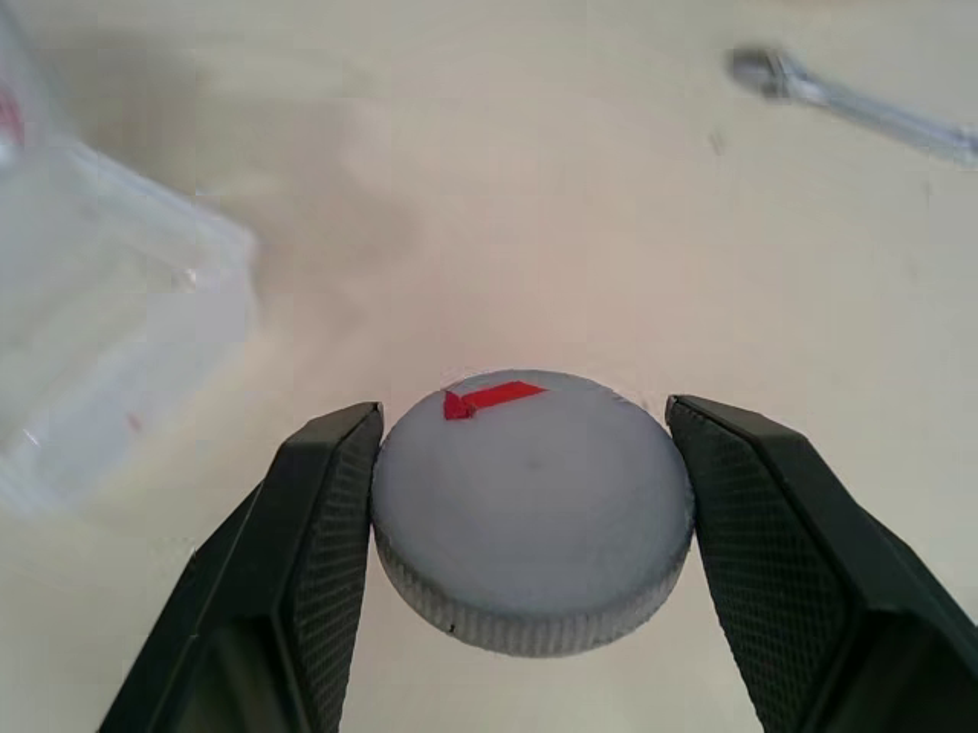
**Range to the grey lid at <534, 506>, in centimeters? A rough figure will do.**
8 centimeters.

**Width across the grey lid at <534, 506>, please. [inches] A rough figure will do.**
2 inches.

